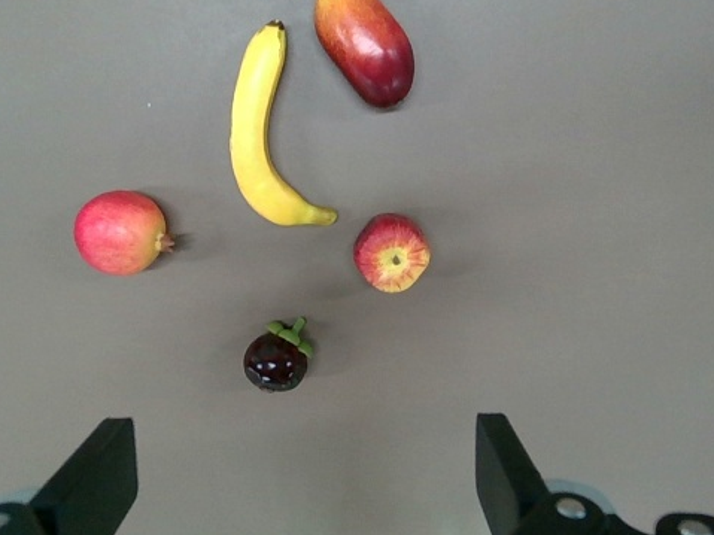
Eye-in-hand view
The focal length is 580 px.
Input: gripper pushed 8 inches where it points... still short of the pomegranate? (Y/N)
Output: Y
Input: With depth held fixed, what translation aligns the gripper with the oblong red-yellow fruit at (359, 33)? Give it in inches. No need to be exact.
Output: Slide 1 inch to the right and 7 inches up.
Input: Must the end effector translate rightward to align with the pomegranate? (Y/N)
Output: N
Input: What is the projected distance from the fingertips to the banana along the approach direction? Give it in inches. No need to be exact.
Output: The banana is 15 inches ahead.
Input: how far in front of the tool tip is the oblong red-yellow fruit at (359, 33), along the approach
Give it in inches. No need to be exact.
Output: The oblong red-yellow fruit at (359, 33): 13 inches.
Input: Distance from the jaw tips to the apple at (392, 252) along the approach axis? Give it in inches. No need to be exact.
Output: 14 inches along the approach axis.
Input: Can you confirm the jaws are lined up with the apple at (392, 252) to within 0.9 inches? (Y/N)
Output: N
